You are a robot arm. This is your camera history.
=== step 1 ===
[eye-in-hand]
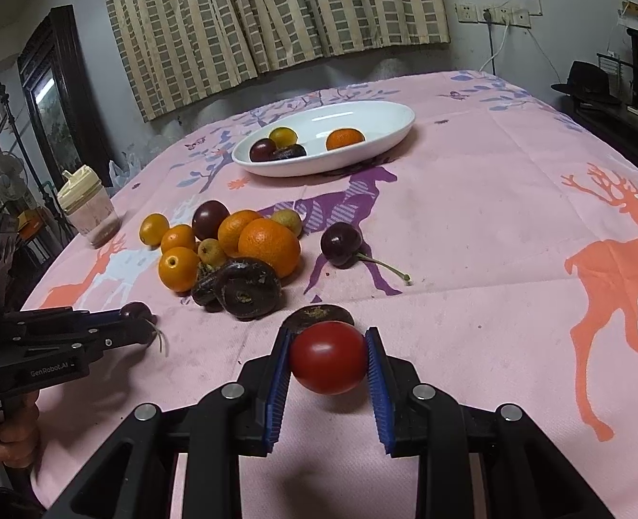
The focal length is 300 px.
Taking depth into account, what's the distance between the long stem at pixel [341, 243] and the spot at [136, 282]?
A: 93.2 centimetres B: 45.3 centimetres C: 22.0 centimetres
C: 22.0 centimetres

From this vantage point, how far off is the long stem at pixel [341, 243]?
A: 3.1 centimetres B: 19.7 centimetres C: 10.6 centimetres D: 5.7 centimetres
B: 19.7 centimetres

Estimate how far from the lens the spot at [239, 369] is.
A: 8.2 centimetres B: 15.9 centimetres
B: 15.9 centimetres

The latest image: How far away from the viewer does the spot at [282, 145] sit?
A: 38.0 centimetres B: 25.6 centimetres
A: 38.0 centimetres

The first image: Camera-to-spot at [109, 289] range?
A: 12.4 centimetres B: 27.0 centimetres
B: 27.0 centimetres

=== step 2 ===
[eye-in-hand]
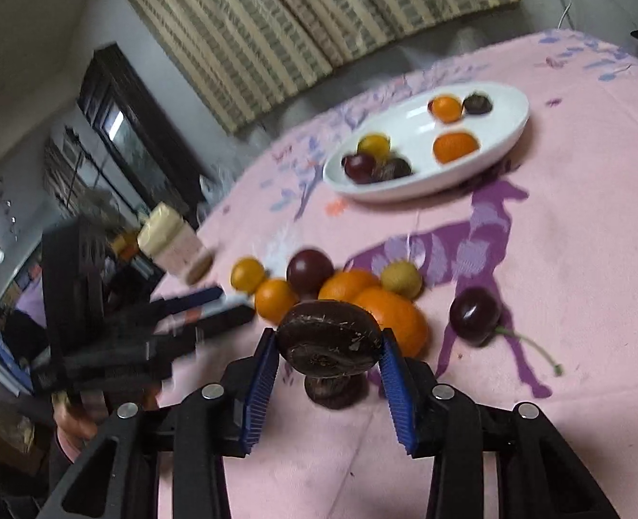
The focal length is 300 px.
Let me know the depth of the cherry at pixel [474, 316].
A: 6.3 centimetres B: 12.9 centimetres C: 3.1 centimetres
B: 12.9 centimetres

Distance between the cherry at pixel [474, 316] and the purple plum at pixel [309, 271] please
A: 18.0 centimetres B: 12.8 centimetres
B: 12.8 centimetres

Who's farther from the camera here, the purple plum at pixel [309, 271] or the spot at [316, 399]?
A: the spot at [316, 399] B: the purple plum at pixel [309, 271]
B: the purple plum at pixel [309, 271]

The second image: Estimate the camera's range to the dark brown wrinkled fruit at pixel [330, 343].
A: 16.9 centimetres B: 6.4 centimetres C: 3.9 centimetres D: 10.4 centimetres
D: 10.4 centimetres

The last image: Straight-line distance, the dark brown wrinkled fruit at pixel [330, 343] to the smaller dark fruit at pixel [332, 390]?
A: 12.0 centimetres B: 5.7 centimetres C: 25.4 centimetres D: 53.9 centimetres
B: 5.7 centimetres

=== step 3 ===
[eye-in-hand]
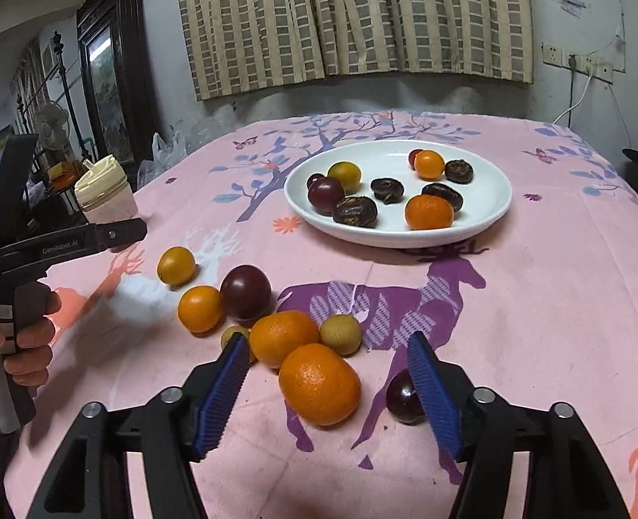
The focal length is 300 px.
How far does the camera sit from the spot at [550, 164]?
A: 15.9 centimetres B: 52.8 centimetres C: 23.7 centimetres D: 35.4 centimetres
D: 35.4 centimetres

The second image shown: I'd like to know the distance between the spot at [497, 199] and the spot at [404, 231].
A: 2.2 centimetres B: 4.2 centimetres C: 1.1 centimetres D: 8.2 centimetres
D: 8.2 centimetres

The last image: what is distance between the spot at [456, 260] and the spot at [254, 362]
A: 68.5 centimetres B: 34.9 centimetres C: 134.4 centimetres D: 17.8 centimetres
D: 17.8 centimetres

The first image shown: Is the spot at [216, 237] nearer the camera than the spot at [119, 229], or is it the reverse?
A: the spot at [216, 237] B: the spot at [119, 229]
A: the spot at [216, 237]

